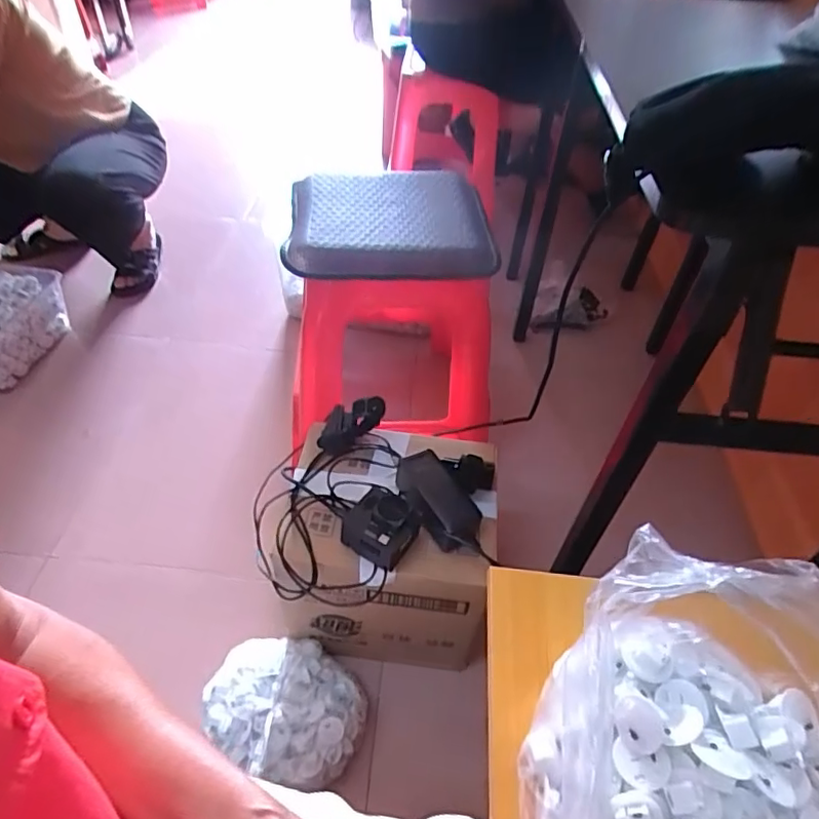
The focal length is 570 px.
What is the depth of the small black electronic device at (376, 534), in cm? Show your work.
Opposite edges: (402, 496), (359, 556)
Real span ≈ 9.2 cm
Apparent span = √((402 - 359)² + (556 - 496)²) = 74 px
Depth = focal length · real span / apparent span = 570 · 9.2 / 74 = 70.9 cm
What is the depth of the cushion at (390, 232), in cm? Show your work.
Opposite edges: (279, 251), (499, 251)
Real span ≈ 36.1 cm
Apparent span = 499 - 279 = 220 px
Depth = focal length · real span / apparent span = 570 · 36.1 / 220 = 93.5 cm
